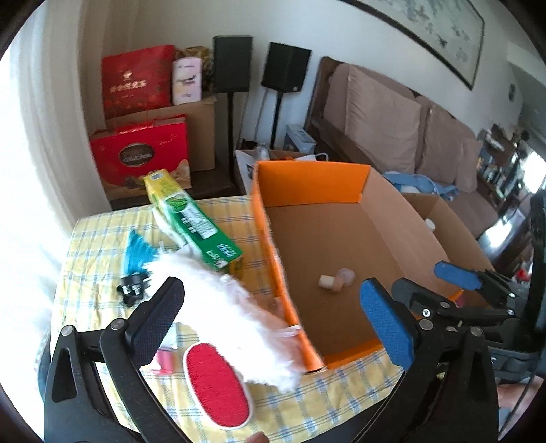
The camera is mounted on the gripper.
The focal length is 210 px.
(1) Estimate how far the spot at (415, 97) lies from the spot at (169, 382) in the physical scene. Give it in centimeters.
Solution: 160 centimeters
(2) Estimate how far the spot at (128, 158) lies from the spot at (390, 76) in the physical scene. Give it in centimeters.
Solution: 144 centimeters
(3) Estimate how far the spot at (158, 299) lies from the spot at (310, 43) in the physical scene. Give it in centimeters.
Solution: 118 centimeters
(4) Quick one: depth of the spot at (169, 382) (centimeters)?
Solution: 17 centimeters
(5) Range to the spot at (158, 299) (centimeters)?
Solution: 8 centimeters
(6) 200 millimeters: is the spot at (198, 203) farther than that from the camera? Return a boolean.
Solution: True
